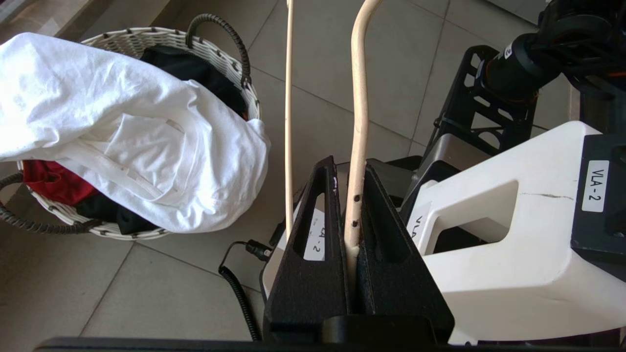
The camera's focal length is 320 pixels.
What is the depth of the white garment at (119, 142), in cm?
46.0
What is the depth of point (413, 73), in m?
1.140
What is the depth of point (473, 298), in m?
0.269
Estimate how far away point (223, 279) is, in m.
0.780
